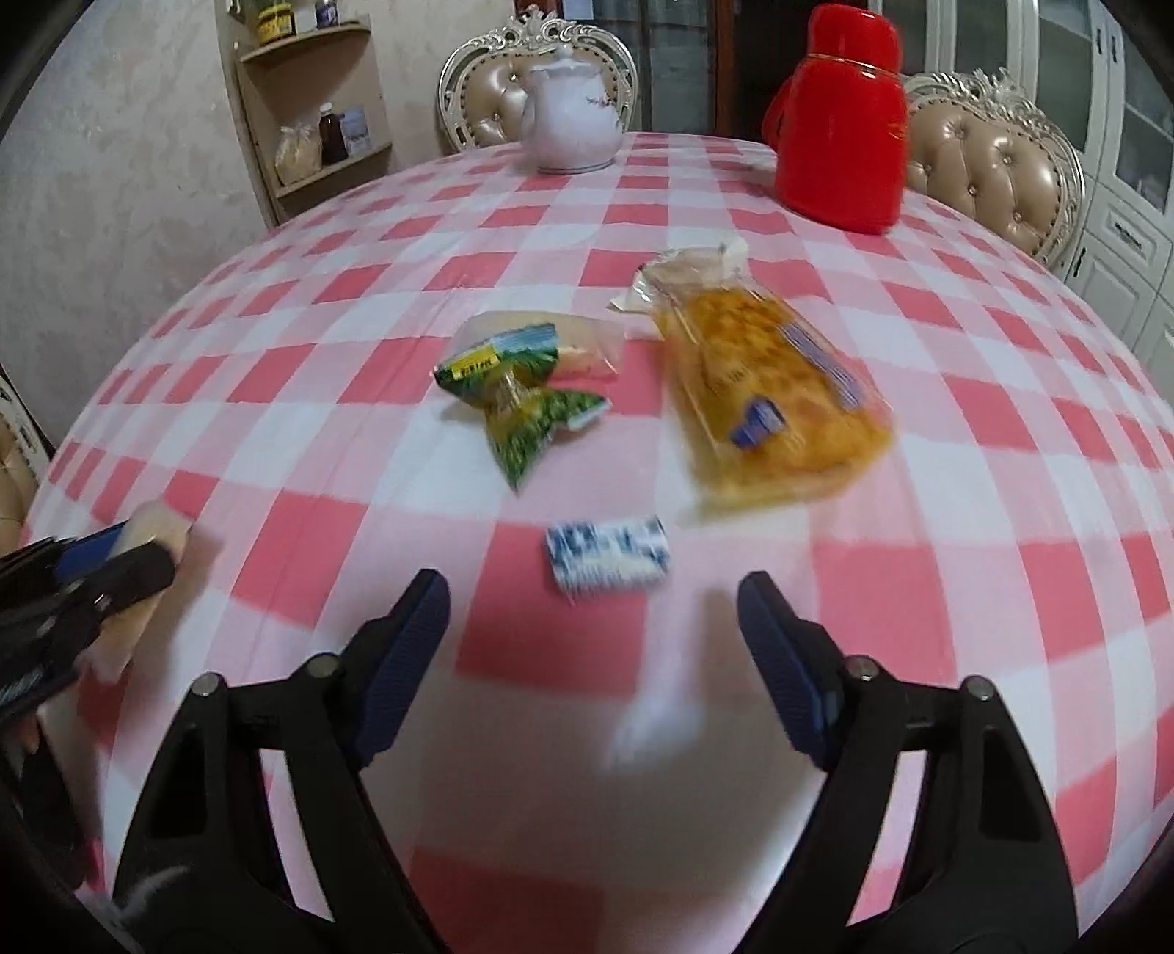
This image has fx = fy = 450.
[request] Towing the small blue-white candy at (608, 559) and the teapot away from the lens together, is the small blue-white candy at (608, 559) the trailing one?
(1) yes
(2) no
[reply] 1
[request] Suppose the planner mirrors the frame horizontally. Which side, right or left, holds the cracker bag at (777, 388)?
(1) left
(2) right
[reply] 1
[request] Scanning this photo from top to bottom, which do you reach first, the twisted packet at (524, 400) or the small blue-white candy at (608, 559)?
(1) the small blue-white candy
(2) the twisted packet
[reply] 2
